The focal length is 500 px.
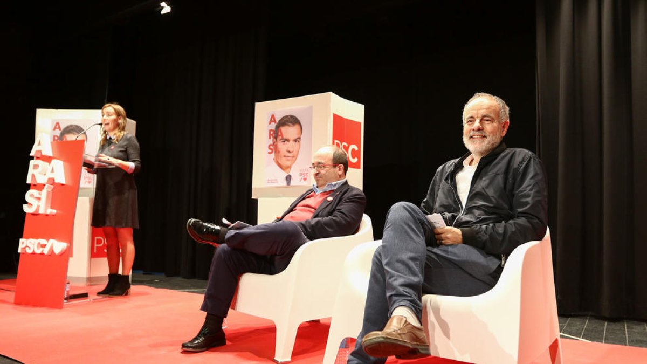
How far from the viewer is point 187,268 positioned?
5770 millimetres

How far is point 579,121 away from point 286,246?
8.13 ft

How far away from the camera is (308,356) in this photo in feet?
7.66

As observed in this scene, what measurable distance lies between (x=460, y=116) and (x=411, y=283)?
11.3ft

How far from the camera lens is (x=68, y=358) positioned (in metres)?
2.16

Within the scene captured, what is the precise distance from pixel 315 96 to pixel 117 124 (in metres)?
1.60

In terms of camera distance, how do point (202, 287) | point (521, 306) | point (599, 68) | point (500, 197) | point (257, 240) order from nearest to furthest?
point (521, 306) < point (500, 197) < point (257, 240) < point (599, 68) < point (202, 287)

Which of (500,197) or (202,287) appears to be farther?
(202,287)

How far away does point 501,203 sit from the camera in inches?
74.3

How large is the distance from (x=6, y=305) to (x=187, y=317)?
1.36m

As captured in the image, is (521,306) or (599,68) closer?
(521,306)

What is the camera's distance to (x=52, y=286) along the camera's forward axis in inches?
135

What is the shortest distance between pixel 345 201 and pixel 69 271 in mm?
3346

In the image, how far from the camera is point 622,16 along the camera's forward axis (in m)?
3.58

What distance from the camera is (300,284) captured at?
228 cm

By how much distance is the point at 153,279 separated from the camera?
5.68 meters

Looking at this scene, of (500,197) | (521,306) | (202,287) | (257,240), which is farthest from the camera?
(202,287)

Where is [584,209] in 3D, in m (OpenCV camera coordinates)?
(1.87, 0.20, 3.59)

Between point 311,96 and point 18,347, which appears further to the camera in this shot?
point 311,96

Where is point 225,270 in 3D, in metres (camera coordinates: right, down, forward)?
(-0.46, 0.42, 2.37)

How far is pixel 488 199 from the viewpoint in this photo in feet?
6.27

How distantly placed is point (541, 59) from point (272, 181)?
2267mm

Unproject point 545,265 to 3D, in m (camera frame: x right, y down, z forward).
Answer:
(0.81, 0.30, 1.83)
